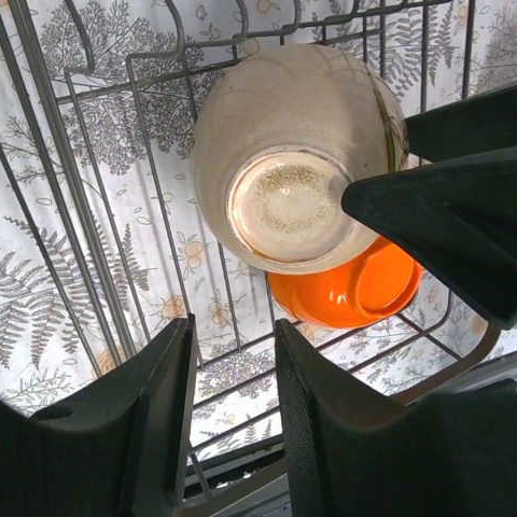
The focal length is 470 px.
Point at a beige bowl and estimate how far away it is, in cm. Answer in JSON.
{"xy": [292, 140], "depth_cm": 18.8}
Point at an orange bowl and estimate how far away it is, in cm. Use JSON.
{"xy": [352, 295], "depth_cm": 29.0}
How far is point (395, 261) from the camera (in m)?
0.292
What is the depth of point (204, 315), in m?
0.341
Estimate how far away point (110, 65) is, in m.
0.250
